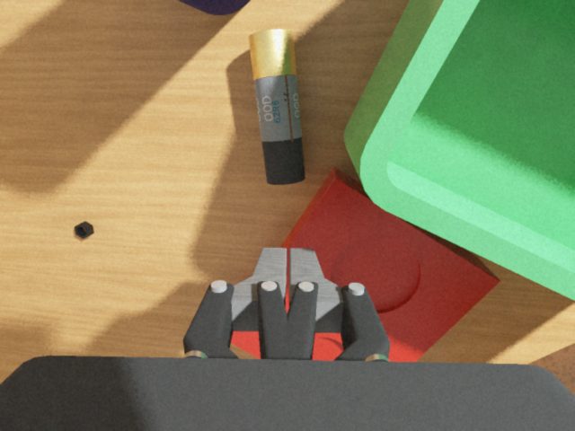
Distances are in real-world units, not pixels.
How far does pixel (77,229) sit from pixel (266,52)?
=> 0.164 m
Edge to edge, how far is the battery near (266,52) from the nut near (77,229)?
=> 0.125 m
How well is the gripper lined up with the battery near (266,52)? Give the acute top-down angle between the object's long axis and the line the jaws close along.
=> 83 degrees
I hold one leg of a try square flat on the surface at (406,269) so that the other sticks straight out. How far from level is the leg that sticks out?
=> 90 degrees
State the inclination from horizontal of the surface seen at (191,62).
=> 0 degrees
